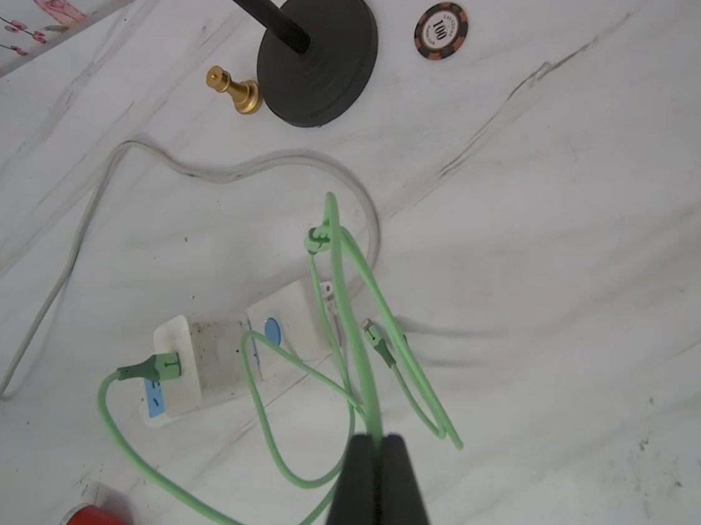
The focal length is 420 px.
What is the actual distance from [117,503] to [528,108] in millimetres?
473

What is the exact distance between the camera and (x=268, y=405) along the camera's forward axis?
1.119 ft

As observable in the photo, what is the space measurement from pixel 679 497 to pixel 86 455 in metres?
0.494

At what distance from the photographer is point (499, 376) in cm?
25.5

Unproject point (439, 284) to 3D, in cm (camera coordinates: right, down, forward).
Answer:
(6.0, 1.2, 27.8)

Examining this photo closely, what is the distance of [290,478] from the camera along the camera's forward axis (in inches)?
12.75

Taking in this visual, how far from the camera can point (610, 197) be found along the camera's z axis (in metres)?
0.230

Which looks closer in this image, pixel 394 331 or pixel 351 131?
pixel 394 331

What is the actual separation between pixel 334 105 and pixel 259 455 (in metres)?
0.259

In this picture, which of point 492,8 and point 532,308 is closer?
point 532,308

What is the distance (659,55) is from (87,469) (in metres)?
0.574

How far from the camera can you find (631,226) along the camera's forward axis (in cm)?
22.4

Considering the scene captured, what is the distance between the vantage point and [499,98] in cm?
26.5

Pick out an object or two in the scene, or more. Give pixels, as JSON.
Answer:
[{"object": "green cable", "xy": [354, 285]}]

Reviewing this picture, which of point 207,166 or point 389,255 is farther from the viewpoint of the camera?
point 207,166

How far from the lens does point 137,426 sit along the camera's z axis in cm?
41.6

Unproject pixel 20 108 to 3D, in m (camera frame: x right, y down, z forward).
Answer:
(-0.455, -0.202, 0.594)

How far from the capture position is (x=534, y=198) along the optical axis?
25.1 centimetres
